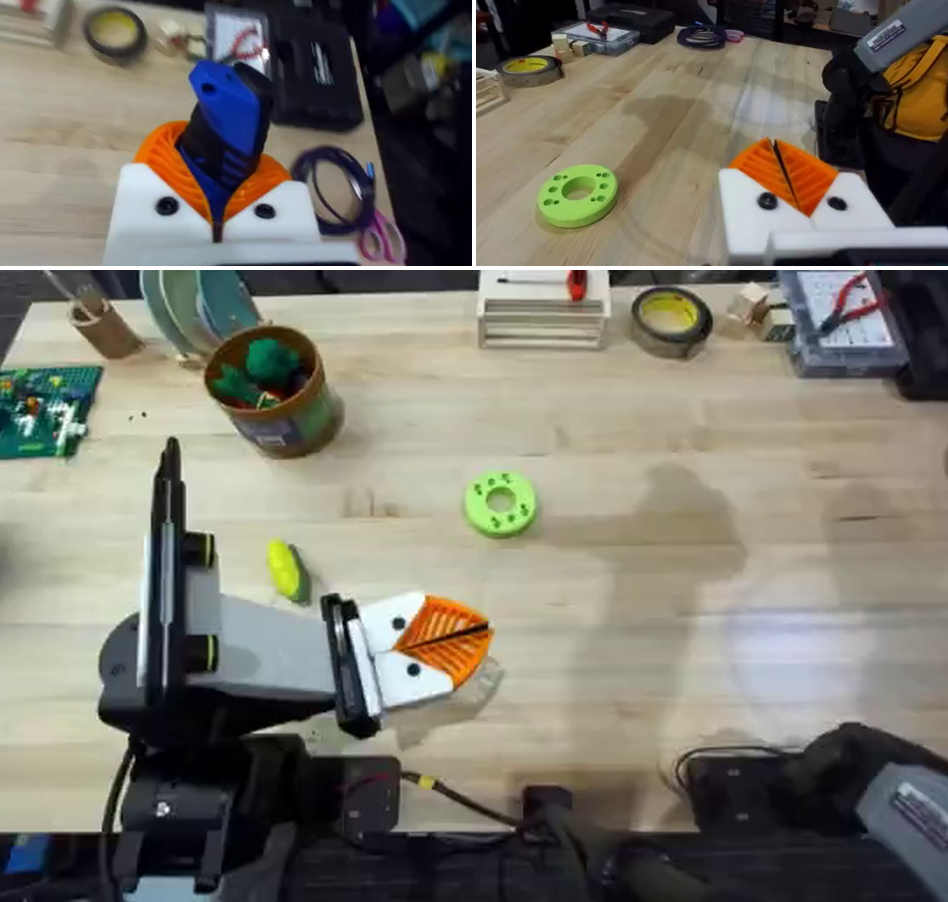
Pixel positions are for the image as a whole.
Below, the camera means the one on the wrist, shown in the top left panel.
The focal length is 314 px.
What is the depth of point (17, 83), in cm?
52.5
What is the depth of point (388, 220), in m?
0.554
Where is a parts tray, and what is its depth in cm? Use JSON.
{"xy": [231, 38], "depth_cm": 61.0}
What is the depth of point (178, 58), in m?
0.612
